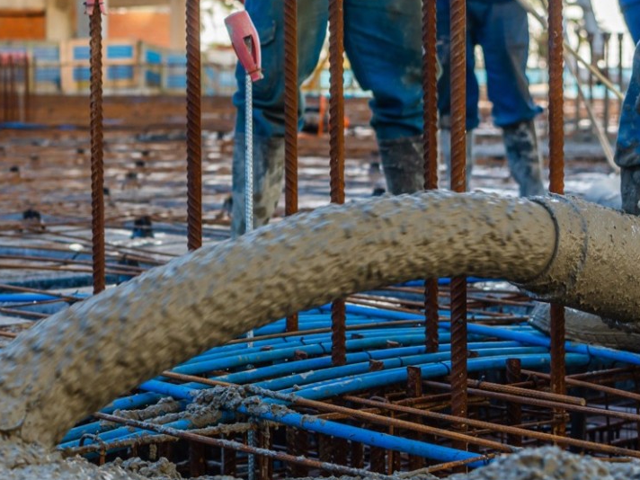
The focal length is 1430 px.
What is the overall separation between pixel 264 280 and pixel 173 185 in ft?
19.3

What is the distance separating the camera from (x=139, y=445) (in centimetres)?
264

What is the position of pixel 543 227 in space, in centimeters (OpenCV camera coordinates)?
(40, -2, 259)

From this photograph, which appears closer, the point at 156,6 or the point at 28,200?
the point at 28,200

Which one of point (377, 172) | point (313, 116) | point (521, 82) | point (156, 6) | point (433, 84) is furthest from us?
point (156, 6)

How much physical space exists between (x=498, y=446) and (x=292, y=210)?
0.85 m

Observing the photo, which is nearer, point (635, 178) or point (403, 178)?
point (635, 178)

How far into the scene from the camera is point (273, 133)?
13.5ft

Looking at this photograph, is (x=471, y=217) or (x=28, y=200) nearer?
(x=471, y=217)

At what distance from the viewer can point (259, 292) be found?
2.38m

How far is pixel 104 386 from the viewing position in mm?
2333

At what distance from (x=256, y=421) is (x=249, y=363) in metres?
0.49

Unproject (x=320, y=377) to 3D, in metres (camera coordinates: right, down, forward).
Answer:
(0.00, 0.28, 3.00)

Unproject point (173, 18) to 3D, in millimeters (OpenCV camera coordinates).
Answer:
(-3596, -5452, 34909)

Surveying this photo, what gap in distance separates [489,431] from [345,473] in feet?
1.80

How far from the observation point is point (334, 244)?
2.42 m

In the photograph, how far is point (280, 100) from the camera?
4.00 m

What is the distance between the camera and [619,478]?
6.39ft

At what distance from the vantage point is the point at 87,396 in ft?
7.64

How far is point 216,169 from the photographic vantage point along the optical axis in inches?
363

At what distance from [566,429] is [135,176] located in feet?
19.7

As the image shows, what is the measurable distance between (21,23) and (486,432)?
105 feet

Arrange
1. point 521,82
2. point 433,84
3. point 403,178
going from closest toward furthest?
point 433,84 → point 403,178 → point 521,82
